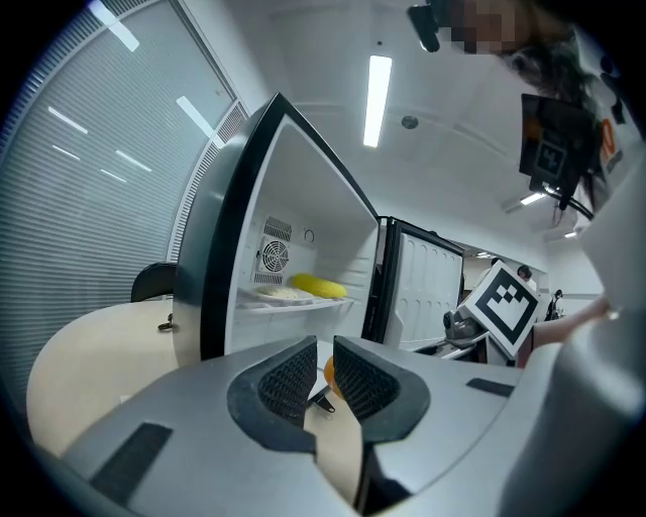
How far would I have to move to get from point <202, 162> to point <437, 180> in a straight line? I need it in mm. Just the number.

3732

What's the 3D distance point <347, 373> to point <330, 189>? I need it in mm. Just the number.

290

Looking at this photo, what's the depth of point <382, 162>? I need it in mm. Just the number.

2689

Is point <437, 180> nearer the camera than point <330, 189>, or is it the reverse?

point <330, 189>

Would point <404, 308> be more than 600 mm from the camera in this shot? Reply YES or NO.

NO

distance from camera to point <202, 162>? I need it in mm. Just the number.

844

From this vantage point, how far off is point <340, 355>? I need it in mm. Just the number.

94

